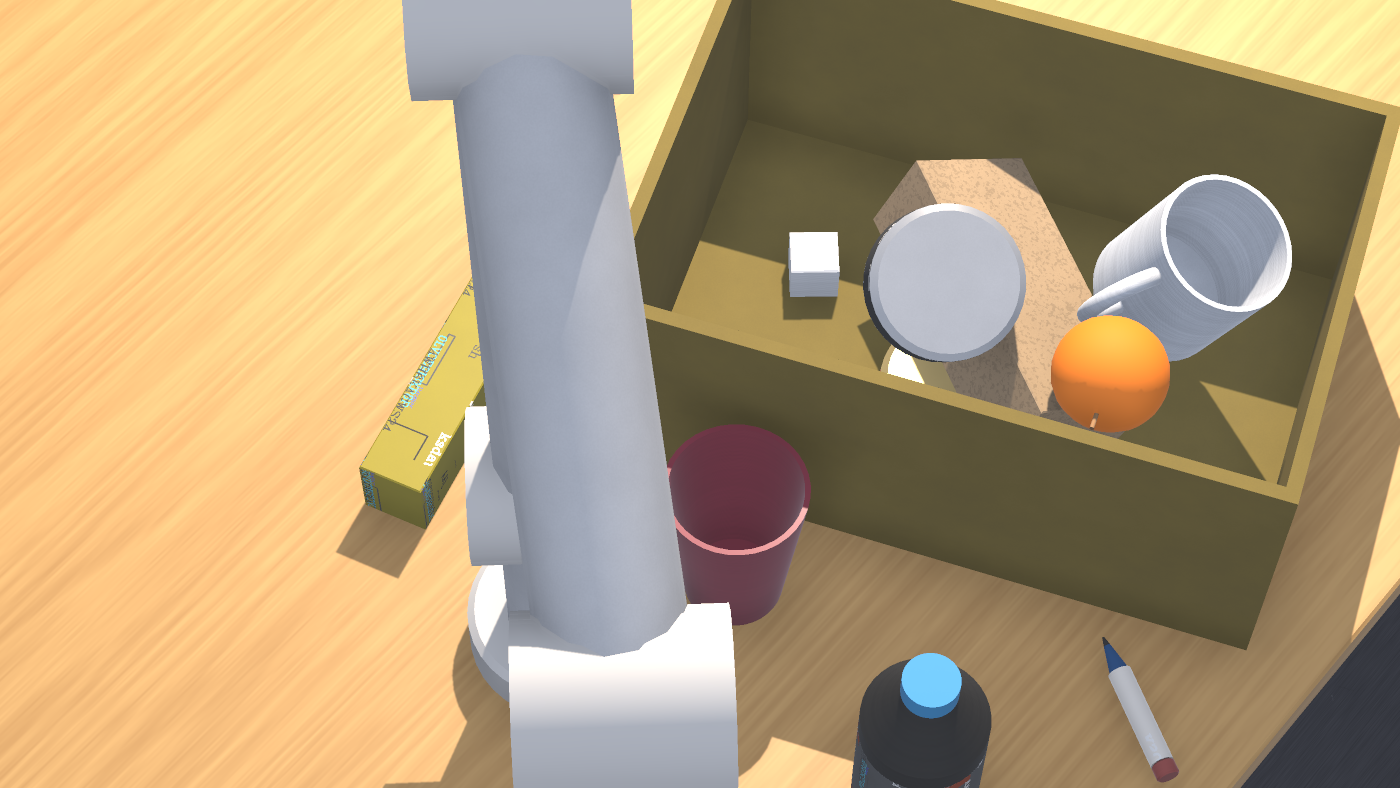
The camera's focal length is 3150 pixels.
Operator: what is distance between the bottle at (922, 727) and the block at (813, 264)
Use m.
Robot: 0.35 metres
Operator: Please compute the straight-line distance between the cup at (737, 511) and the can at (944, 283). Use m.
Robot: 0.18 metres
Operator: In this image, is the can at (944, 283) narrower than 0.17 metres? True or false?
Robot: true
